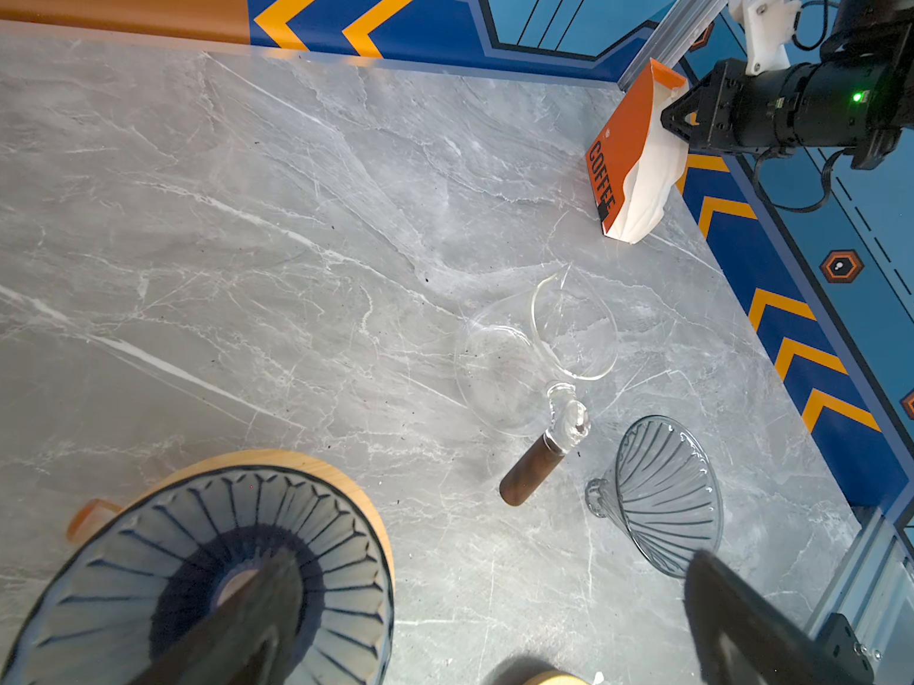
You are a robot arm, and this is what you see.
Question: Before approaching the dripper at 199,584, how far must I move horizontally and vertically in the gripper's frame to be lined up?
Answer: Left 0.117 m; down 0.063 m.

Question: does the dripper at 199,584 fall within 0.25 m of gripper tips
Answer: Yes.

